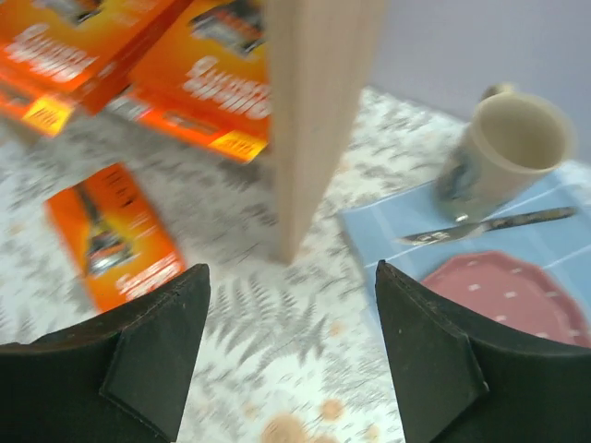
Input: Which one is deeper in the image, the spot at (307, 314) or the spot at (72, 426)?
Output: the spot at (307, 314)
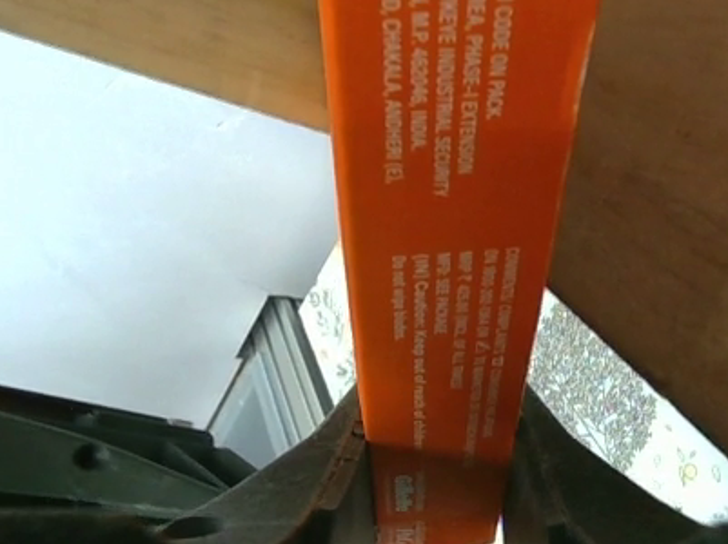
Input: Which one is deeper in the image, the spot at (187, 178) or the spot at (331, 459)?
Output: the spot at (187, 178)
